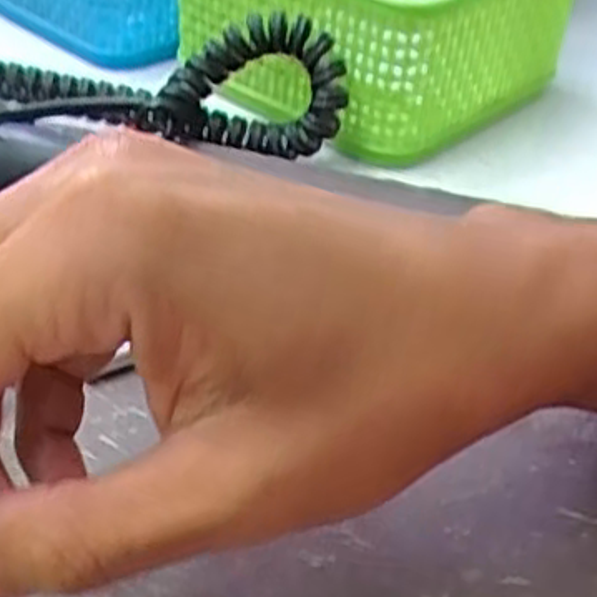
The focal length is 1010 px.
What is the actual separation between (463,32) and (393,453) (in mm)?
251

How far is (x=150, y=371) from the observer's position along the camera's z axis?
6.77 inches

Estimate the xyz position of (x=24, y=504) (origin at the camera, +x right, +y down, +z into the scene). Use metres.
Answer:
(-0.047, 0.035, 0.169)

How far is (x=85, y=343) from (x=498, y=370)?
0.250 ft

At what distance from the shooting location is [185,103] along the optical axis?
39.3 centimetres

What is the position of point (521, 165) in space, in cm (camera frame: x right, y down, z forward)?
(9.4, -5.5, 43.9)

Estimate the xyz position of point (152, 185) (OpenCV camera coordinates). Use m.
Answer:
(-0.024, -0.018, 0.168)

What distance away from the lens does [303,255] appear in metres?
0.172

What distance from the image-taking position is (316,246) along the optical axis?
173mm

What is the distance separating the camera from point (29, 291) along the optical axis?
0.160 meters

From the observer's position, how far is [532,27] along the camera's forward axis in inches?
17.05

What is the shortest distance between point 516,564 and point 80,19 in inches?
12.35

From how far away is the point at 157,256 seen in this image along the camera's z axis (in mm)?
162

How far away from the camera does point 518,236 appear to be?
205 mm

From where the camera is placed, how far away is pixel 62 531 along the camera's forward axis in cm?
16.7
